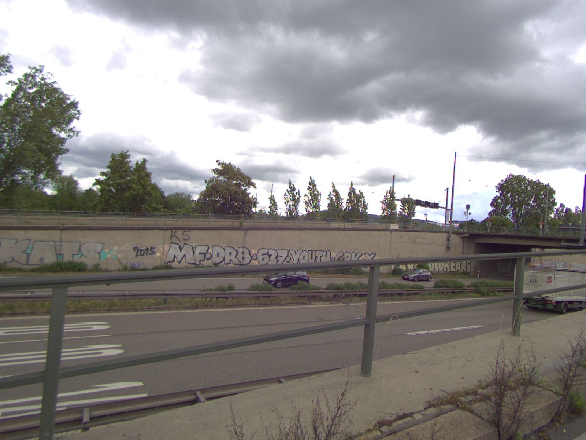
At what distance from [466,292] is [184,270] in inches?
983

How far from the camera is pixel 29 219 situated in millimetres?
32121

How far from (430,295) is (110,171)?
113 feet

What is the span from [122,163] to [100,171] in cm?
251

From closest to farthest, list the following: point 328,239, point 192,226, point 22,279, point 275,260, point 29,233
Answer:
point 22,279
point 29,233
point 192,226
point 275,260
point 328,239

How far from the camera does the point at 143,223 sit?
1459 inches

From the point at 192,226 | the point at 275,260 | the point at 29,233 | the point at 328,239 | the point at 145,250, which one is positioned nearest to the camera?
the point at 29,233

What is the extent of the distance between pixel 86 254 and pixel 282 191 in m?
37.0

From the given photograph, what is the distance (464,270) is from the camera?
58.7m

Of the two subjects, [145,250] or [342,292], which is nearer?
[342,292]

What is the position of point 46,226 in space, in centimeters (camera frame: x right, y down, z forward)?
(-1930, 51, 2750)

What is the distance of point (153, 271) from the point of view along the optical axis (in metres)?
30.0

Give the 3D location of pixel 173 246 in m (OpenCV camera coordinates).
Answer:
(-11.07, 2.33, 32.89)

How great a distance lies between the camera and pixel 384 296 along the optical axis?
26.4 metres

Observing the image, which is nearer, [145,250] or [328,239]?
[145,250]

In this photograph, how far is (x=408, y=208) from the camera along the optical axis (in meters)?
67.9

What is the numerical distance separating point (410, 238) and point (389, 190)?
1570cm

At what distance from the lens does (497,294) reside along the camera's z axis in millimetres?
32770

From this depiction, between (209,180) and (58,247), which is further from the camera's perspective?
(209,180)

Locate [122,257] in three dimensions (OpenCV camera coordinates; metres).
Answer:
(-14.67, 3.06, 30.52)

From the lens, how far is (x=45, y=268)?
27158mm

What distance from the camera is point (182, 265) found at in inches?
1307

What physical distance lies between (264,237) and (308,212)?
57.2 feet
